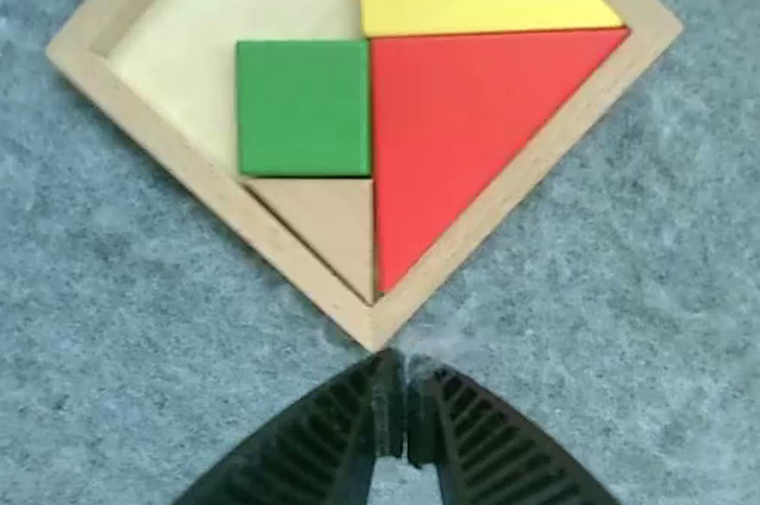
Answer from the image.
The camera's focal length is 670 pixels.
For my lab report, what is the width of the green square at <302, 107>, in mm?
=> 35
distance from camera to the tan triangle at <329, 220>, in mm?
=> 183
